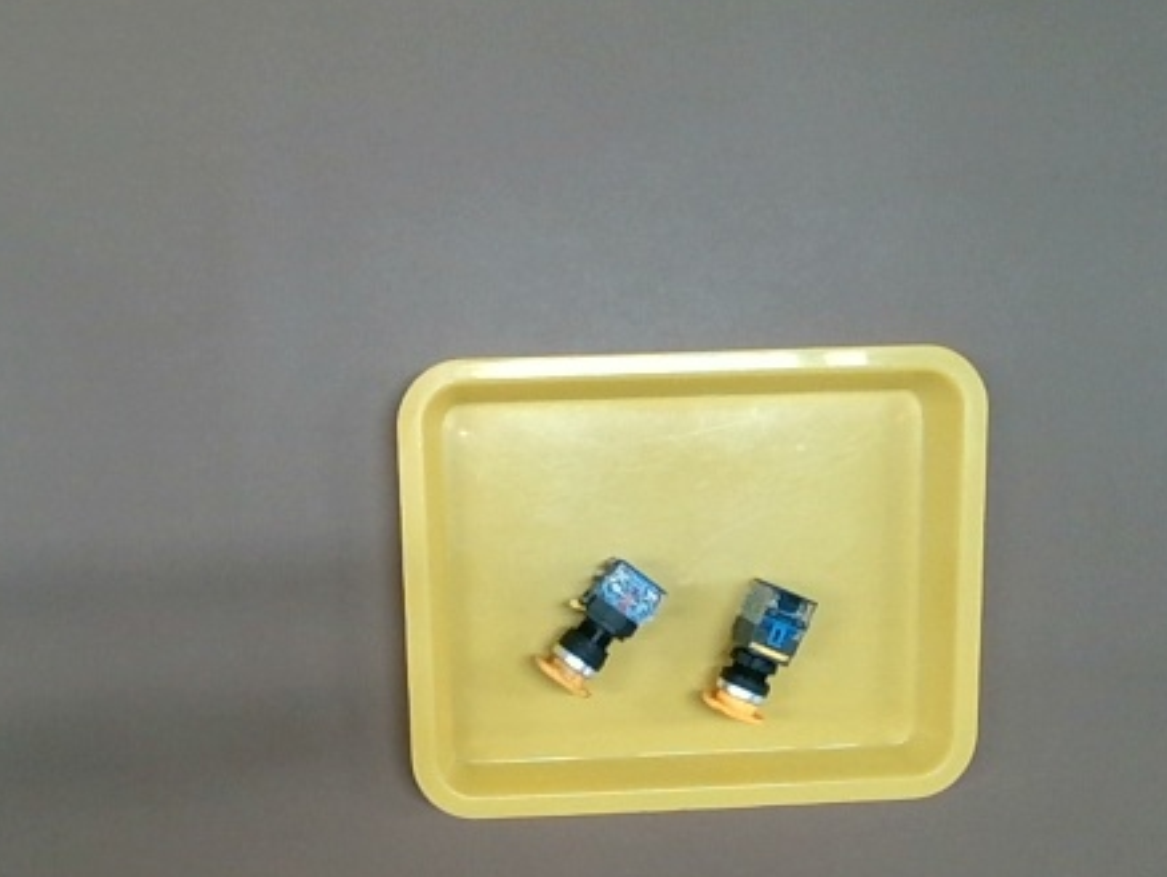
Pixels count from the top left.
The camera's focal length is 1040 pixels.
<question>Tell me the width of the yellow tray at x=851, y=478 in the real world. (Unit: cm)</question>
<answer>About 33.0 centimeters</answer>
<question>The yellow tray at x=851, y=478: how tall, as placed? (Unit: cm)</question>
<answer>About 2.5 centimeters</answer>
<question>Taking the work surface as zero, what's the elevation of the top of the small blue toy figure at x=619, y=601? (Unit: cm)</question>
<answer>About 3.0 centimeters</answer>
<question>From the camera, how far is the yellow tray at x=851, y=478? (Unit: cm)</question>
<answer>About 60.8 centimeters</answer>
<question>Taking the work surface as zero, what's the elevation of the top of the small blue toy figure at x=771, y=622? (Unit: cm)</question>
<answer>About 3.6 centimeters</answer>
